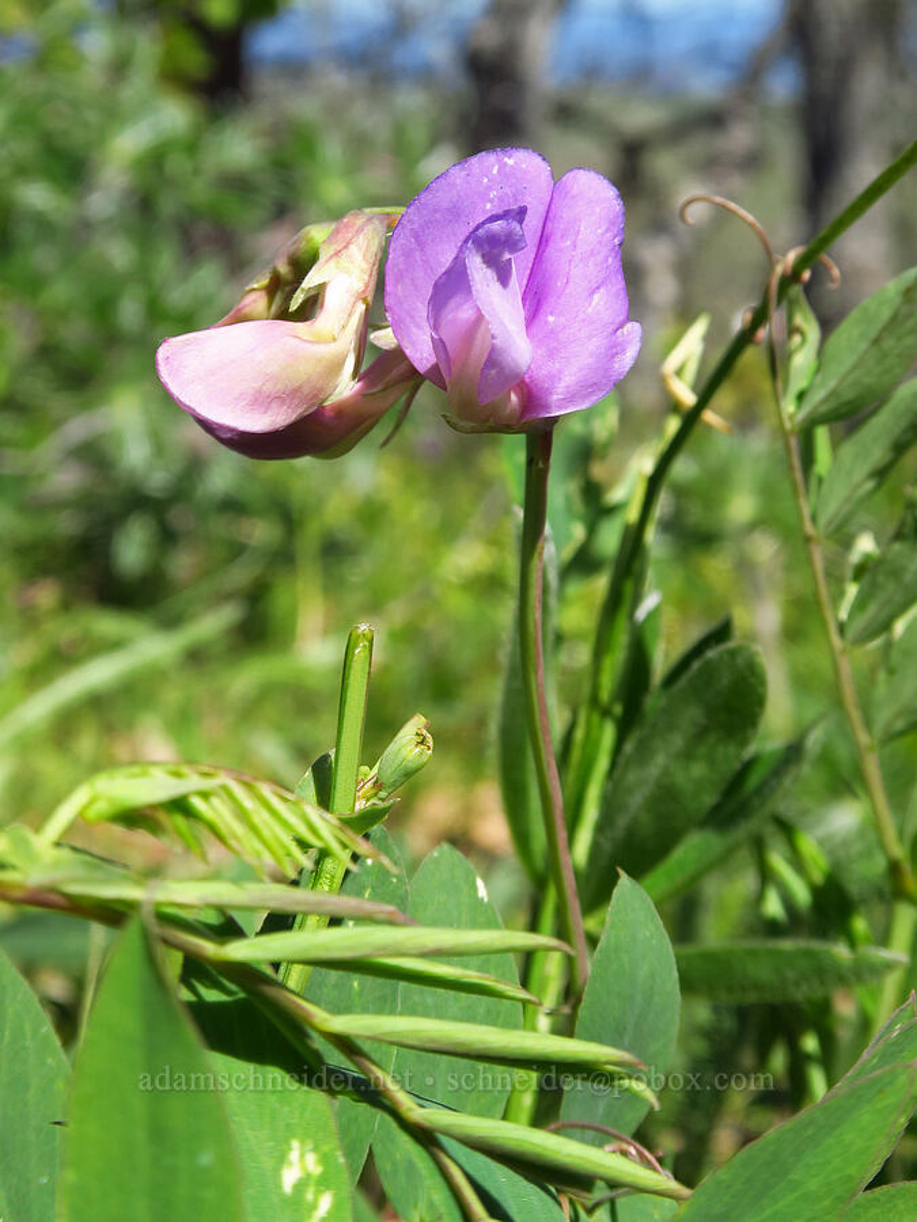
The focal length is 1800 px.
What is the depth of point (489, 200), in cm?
13.7
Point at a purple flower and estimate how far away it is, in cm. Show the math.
Location: (514, 289)
Edge pixels: (484, 154), (541, 420)
Apparent size = √((541 - 484)² + (420 - 154)²) = 272 px
Real size ≈ 2.1 cm
Distance from the camera = focal length · real size / apparent size = 1800 · 2.1 / 272 = 13.9 cm
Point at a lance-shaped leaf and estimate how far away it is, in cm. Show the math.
Location: (379, 942)
Edge pixels: (213, 948), (561, 942)
Apparent size = √((561 - 213)² + (948 - 942)²) = 348 px
Real size ≈ 2.2 cm
Distance from the camera = focal length · real size / apparent size = 1800 · 2.2 / 348 = 11.4 cm
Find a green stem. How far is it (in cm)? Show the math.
Location: (540, 697)
Edge pixels: (527, 436), (576, 990)
Apparent size = √((576 - 527)² + (990 - 436)²) = 556 px
Real size ≈ 4.6 cm
Distance from the camera = focal length · real size / apparent size = 1800 · 4.6 / 556 = 14.9 cm
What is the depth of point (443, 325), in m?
0.14
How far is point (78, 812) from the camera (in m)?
0.11
